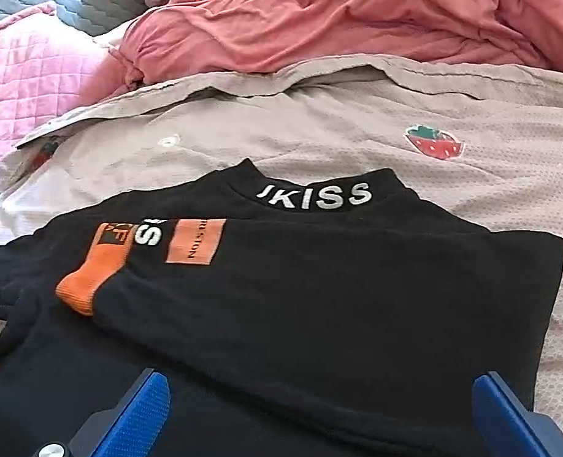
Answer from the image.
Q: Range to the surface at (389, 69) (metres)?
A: 0.424 metres
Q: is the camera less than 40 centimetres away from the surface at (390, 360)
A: yes
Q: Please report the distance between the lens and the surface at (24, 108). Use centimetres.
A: 57.2 centimetres
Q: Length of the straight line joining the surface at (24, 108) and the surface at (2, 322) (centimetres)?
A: 49.4 centimetres
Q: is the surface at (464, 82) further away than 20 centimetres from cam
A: yes
